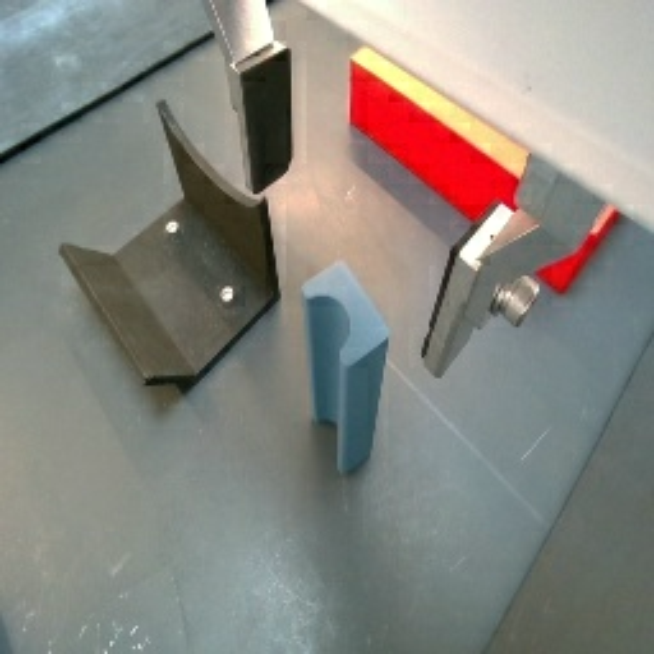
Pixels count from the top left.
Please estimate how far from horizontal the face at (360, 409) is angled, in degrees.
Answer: 90
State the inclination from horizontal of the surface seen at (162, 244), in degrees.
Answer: 0
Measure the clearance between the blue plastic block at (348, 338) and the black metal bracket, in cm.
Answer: 6.9
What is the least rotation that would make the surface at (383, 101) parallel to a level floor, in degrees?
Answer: 90
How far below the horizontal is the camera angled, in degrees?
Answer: 55
